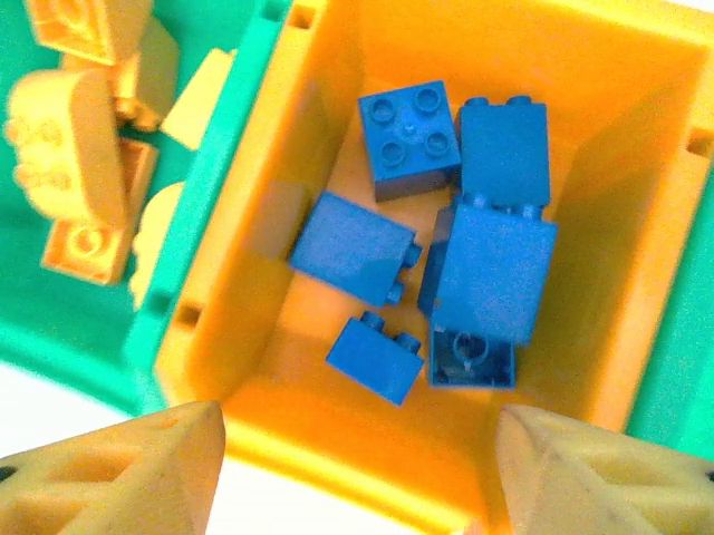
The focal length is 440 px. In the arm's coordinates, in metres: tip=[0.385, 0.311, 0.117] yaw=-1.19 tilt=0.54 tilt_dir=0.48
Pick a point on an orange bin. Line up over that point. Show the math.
Orange bin: pixel (620, 71)
Going straight down, the gripper lands at: (370, 374)
Gap right in the image: about 0.076 m
Gap up in the image: about 0.097 m
Image right, in the arm's axes = (cos(yaw), sin(yaw)) = (cos(-1.19), sin(-1.19)) = (0.372, -0.928)
Image up, in the arm's axes = (-sin(yaw), cos(yaw)) = (0.928, 0.372)
Move = gap right * image right + gap up * image up = 0.076 * (0.372, -0.928) + 0.097 * (0.928, 0.372) = (0.118, -0.034) m
Target = tip + move = (0.385, 0.311) + (0.118, -0.034) = (0.503, 0.277) m
Distance to move = sqrt(0.118^2 + (-0.034)^2) = 0.123 m
Already lined up (within 0.02 m)? 0.123 >= 0.02, so no
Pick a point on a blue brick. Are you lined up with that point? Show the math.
Blue brick: pixel (385, 365)
Going straight down, the gripper lands at: (370, 374)
Gap right in the image: about 0.006 m
Gap up in the image: about 0.003 m
Image right, in the arm's axes = (cos(yaw), sin(yaw)) = (cos(-1.19), sin(-1.19)) = (0.372, -0.928)
Image up, in the arm's axes = (-sin(yaw), cos(yaw)) = (0.928, 0.372)
Move = gap right * image right + gap up * image up = 0.006 * (0.372, -0.928) + 0.003 * (0.928, 0.372) = (0.005, -0.004) m
Target = tip + move = (0.385, 0.311) + (0.005, -0.004) = (0.390, 0.307) m
Distance to move = sqrt(0.005^2 + (-0.004)^2) = 0.006 m
Lined up (within 0.02 m)? 0.006 < 0.02, so yes
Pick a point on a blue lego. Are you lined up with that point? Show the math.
Blue lego: pixel (409, 133)
Going straight down, the gripper lands at: (370, 374)
Gap right in the image: about 0.014 m
Gap up in the image: about 0.085 m
Image right, in the arm's axes = (cos(yaw), sin(yaw)) = (cos(-1.19), sin(-1.19)) = (0.372, -0.928)
Image up, in the arm's axes = (-sin(yaw), cos(yaw)) = (0.928, 0.372)
Move = gap right * image right + gap up * image up = 0.014 * (0.372, -0.928) + 0.085 * (0.928, 0.372) = (0.084, 0.019) m
Target = tip + move = (0.385, 0.311) + (0.084, 0.019) = (0.469, 0.330) m
Distance to move = sqrt(0.084^2 + 0.019^2) = 0.086 m
Lined up (within 0.02 m)? 0.086 >= 0.02, so no
